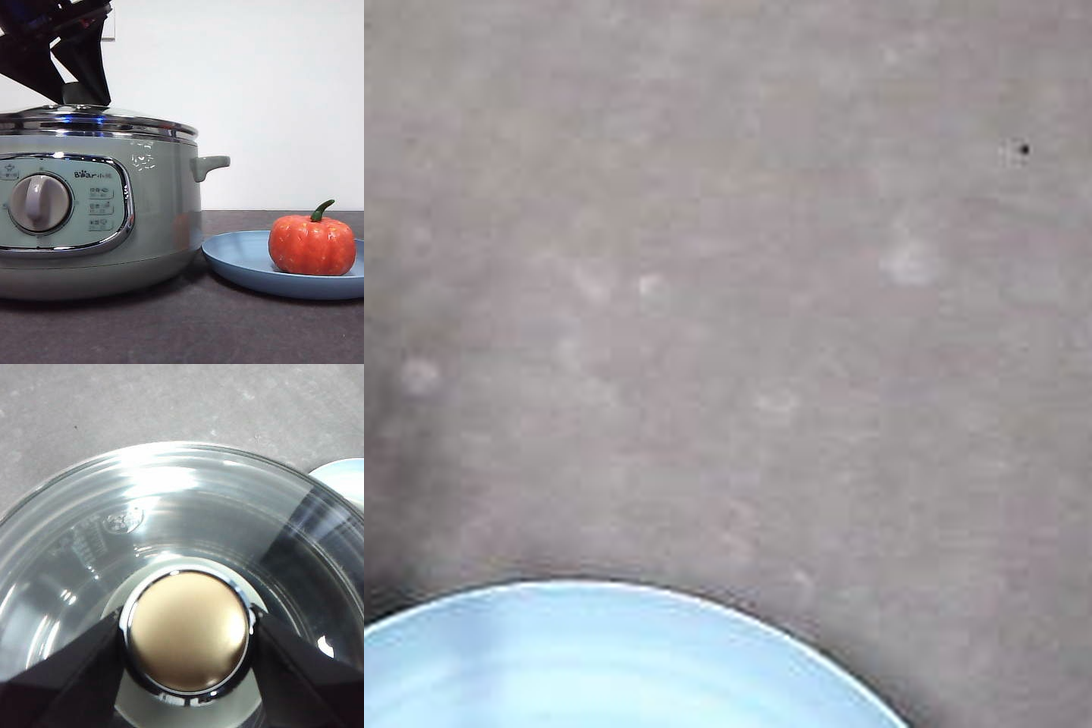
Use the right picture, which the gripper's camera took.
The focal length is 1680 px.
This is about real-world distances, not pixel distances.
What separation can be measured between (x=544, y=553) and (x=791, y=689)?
3.12 inches

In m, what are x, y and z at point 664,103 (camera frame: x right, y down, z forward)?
(-0.020, -0.083, 0.534)

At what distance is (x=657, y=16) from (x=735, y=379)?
153 mm

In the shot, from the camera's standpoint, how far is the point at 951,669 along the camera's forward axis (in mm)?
416

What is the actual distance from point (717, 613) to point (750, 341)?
0.103 m

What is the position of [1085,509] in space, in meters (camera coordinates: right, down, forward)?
(0.090, 0.037, 0.441)

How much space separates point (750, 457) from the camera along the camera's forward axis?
45.3 cm

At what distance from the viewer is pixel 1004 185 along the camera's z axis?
20.04 inches

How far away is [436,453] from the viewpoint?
0.456 m

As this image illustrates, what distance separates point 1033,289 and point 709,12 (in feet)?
0.496

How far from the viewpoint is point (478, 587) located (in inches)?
16.95

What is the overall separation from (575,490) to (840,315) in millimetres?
93

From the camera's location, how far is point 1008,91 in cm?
53.2

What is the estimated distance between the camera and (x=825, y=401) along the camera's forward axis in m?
0.463

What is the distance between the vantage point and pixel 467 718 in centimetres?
40.2

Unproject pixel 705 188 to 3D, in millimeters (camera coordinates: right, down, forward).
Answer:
(-7, -53, 512)

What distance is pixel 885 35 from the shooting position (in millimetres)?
549
